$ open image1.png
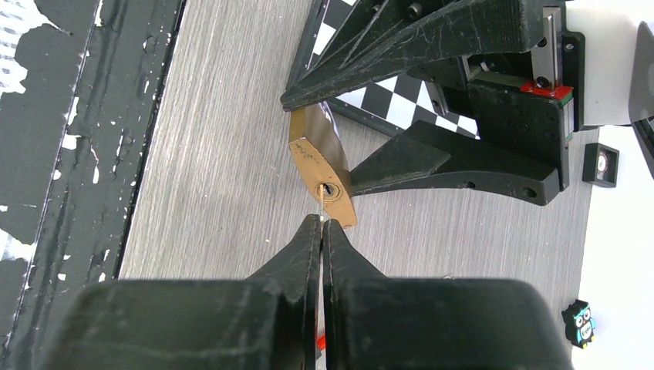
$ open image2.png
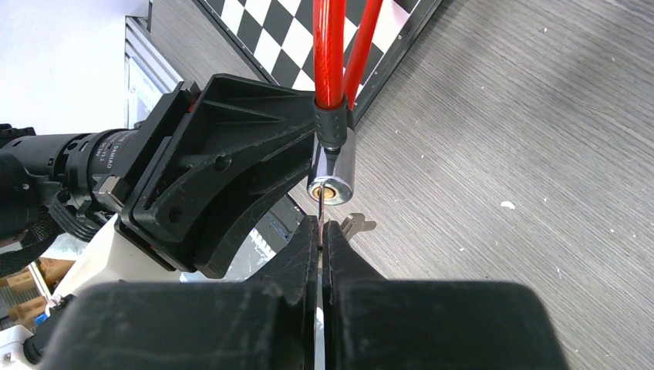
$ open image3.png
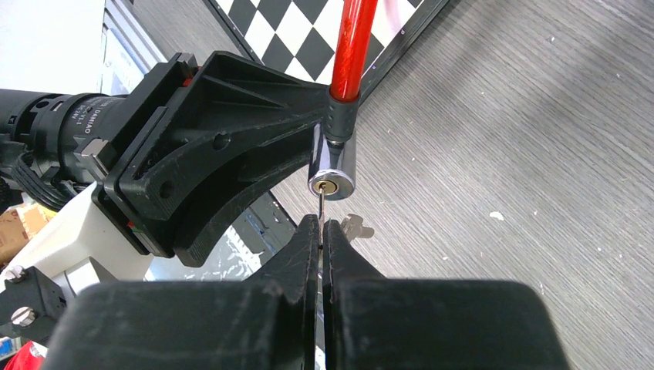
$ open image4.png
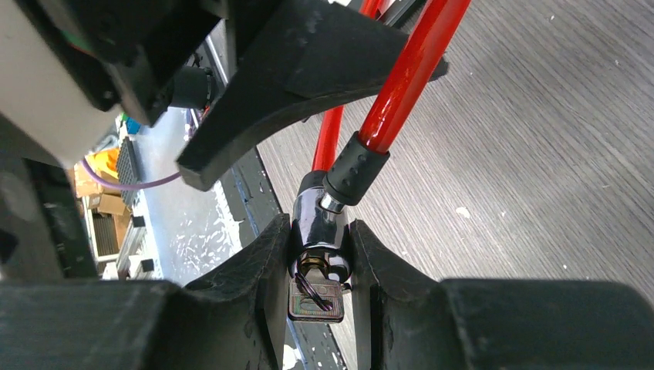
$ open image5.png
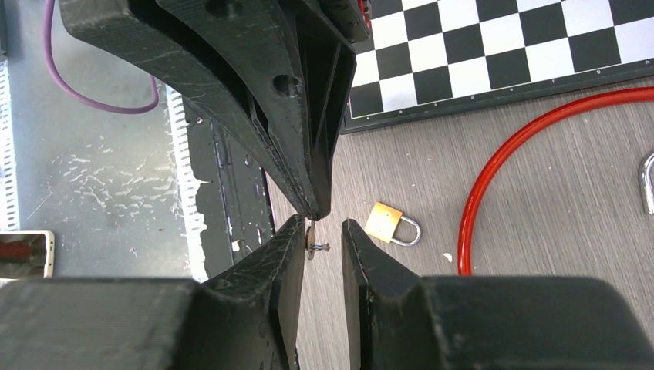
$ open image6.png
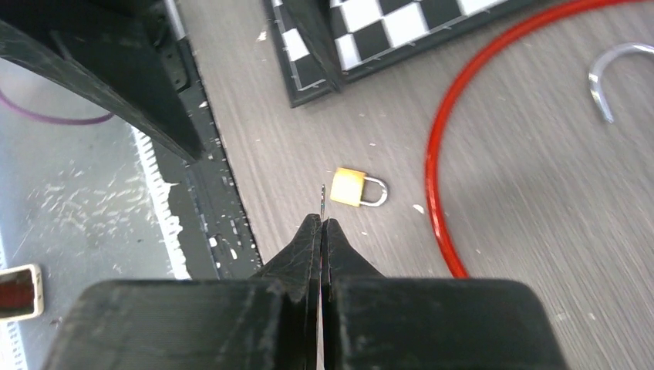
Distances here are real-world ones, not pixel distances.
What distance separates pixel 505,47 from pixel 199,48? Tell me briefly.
The distance is about 37 centimeters.
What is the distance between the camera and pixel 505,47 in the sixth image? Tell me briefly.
Close to 32 centimeters.
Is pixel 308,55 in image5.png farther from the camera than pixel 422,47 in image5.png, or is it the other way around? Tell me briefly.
I'd go with pixel 422,47 in image5.png.
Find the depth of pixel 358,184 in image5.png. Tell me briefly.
Looks like 38 centimeters.
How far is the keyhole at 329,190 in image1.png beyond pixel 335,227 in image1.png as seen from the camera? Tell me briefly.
Estimated 5 centimeters.
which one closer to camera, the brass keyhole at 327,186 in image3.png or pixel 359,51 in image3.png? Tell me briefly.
I'd say pixel 359,51 in image3.png.
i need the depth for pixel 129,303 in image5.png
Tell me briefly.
Its depth is about 3 centimeters.
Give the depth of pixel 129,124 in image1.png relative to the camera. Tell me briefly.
Close to 30 centimeters.
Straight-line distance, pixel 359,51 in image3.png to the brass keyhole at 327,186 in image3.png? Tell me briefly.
Roughly 7 centimeters.
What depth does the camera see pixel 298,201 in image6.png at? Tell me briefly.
It's roughly 38 centimeters from the lens.
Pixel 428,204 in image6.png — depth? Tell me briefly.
It's 33 centimeters away.
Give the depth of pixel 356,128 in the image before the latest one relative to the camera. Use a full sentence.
The camera is 37 centimeters from pixel 356,128 in the image before the latest one.
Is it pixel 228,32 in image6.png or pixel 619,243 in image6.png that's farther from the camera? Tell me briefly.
Pixel 228,32 in image6.png, by depth.
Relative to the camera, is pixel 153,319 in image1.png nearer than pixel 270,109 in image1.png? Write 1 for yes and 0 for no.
1
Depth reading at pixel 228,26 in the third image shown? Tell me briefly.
I'd say 38 centimeters.
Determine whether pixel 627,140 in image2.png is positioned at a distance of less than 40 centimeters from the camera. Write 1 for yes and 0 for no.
1
